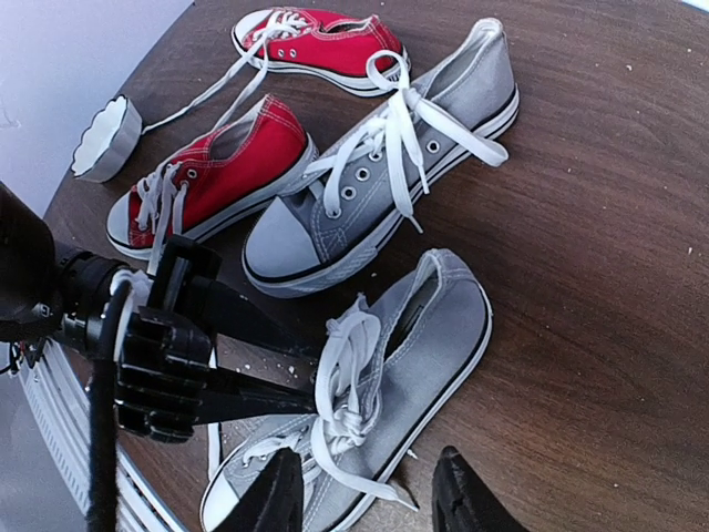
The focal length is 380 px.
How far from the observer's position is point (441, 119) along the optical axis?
21.0 cm

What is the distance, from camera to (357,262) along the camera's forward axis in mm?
254

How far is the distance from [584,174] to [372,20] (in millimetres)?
198

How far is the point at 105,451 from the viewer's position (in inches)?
2.69

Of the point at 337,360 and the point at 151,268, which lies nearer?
the point at 337,360

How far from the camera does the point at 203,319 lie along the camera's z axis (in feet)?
0.558

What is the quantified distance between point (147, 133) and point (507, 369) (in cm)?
52.1

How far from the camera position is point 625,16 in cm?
25.8

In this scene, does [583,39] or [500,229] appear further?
[583,39]

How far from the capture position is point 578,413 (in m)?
0.189

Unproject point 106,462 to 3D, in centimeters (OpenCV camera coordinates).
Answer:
(-6.0, 4.7, 6.6)

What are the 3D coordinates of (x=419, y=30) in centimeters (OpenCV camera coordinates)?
(6.1, -24.0, 33.4)

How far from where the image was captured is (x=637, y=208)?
0.211 meters

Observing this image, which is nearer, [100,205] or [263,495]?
[263,495]

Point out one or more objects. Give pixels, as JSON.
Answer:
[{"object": "laces", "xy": [342, 384]}]

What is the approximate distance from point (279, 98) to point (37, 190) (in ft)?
1.914

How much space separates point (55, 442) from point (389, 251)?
48.5 cm

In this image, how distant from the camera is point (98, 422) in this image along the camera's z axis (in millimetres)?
71
